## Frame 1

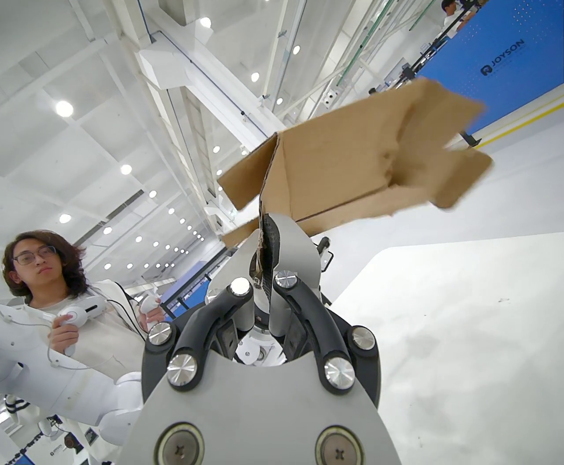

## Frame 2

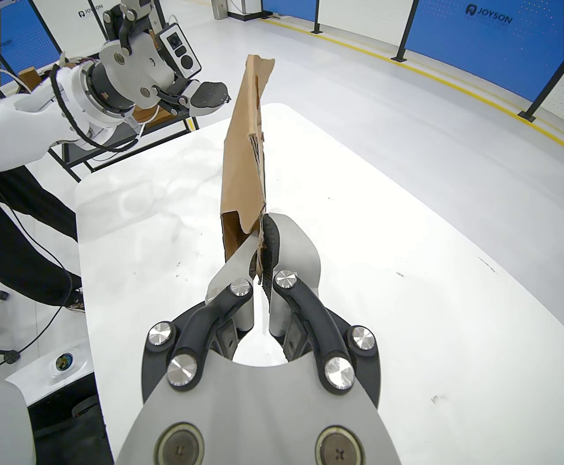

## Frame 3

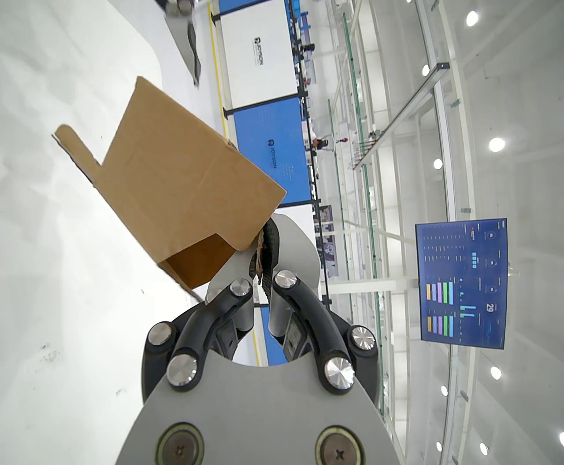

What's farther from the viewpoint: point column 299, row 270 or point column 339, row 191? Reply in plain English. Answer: Looking at point column 299, row 270 and point column 339, row 191, the one further back is point column 339, row 191.
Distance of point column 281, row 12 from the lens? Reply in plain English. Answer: Point column 281, row 12 is at a depth of 8.4 ft.
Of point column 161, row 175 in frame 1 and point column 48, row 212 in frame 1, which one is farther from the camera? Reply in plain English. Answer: Ranking point column 48, row 212 in frame 1 and point column 161, row 175 in frame 1 by depth, the farther comes out as point column 161, row 175 in frame 1.
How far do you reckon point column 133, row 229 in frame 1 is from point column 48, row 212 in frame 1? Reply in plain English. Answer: Taking depth into account, point column 133, row 229 in frame 1 and point column 48, row 212 in frame 1 are 5.5 ft apart.
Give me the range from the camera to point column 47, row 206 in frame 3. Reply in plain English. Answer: Point column 47, row 206 in frame 3 sits 0.9 ft from the camera.
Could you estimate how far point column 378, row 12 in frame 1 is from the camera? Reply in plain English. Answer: The z-distance from the camera to point column 378, row 12 in frame 1 is 12.4 ft.
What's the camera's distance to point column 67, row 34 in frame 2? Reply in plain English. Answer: The estimated depth of point column 67, row 34 in frame 2 from the camera is 9.0 ft.
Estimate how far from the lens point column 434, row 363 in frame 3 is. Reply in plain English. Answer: Relative to the camera, point column 434, row 363 in frame 3 sits at a depth of 13.7 ft.
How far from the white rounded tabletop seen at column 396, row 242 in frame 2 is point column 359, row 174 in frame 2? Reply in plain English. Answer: Point column 359, row 174 in frame 2 and the white rounded tabletop seen at column 396, row 242 in frame 2 are 0.5 ft apart.
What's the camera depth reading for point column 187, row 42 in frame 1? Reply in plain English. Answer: Relative to the camera, point column 187, row 42 in frame 1 sits at a depth of 8.9 ft.
